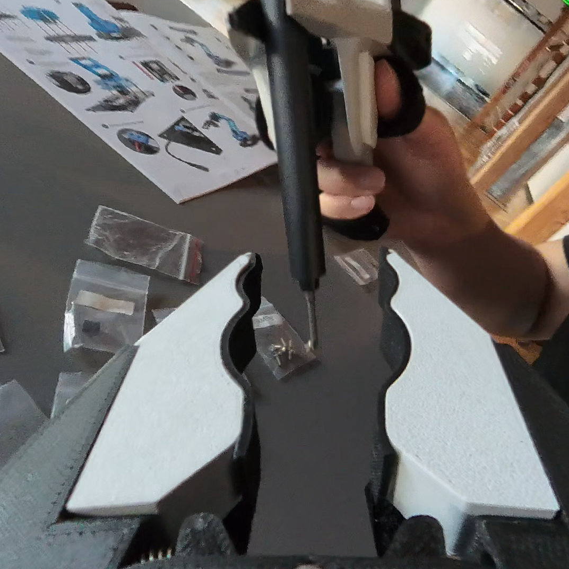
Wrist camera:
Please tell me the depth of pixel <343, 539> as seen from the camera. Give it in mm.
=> 225
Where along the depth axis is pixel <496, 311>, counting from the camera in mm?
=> 379
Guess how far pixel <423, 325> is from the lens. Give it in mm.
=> 96
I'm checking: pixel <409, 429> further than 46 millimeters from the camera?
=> yes
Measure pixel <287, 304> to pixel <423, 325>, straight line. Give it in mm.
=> 241
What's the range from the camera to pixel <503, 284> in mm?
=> 357
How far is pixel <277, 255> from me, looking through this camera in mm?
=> 375
